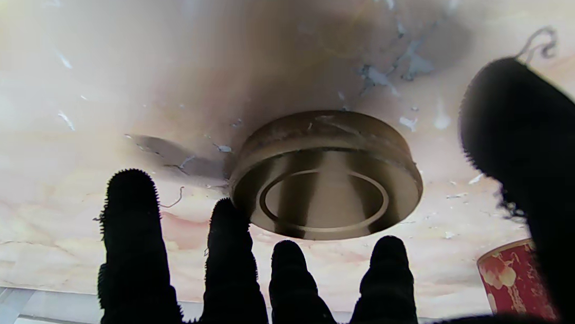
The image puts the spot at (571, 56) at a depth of 3.6 inches.
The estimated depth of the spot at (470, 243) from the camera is 8.0 inches.
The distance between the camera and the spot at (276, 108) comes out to 4.4 inches.
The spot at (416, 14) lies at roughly 3.3 inches from the camera.
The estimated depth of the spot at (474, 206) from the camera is 6.4 inches.
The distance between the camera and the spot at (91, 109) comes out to 4.5 inches.
